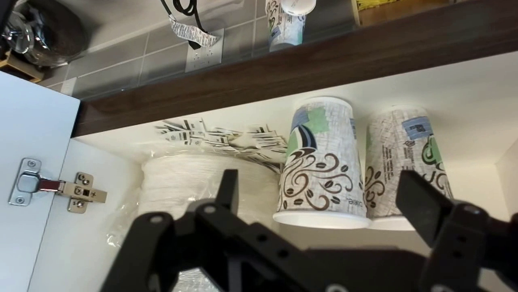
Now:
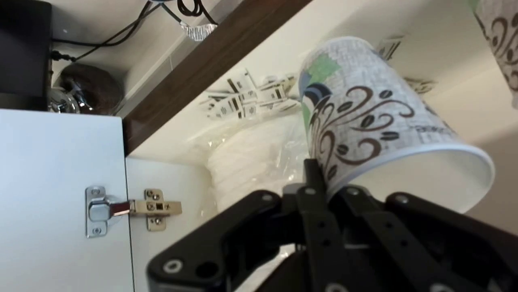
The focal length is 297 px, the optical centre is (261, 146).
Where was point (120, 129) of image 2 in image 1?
[75, 111]
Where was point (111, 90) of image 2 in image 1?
[75, 37]
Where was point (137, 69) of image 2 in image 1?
[110, 29]
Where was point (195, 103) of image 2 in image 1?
[151, 125]
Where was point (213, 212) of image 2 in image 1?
[133, 210]
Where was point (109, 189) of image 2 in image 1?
[45, 164]
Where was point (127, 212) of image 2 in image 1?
[54, 191]
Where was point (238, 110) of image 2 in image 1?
[185, 140]
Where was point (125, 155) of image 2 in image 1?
[71, 136]
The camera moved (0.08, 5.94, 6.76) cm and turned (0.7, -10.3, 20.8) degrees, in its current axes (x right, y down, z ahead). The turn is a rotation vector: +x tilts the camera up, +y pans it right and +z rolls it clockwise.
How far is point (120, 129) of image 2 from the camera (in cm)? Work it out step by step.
Same point in image 1: (75, 111)
Lens distortion: small
Without the rotation = (75, 111) rotated by (-0.7, 10.3, -20.8) degrees = (142, 171)
Disparity in y = 171 - 129 = 42 px
Pixels from centre = 171 - 146 = 25 px
Depth = (focal length * move down - pixels from centre * move ahead) / disparity = (297 * 5.94 - 25 * 6.76) / 42 = (1764.18 - 169) / 42 = 1595.18 / 42 = 38.0 cm
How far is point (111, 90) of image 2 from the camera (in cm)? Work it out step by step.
Same point in image 1: (75, 37)
Lens distortion: small
Without the rotation = (75, 37) rotated by (-0.7, 10.3, -20.8) degrees = (120, 108)
Disparity in y = 108 - 90 = 18 px
Pixels from centre = 108 - 146 = -38 px
Depth = (focal length * move down - pixels from centre * move ahead) / disparity = (297 * 5.94 - (-38) * 6.76) / 18 = (1764.18 - (-256.88)) / 18 = 2021.06 / 18 = 112.3 cm
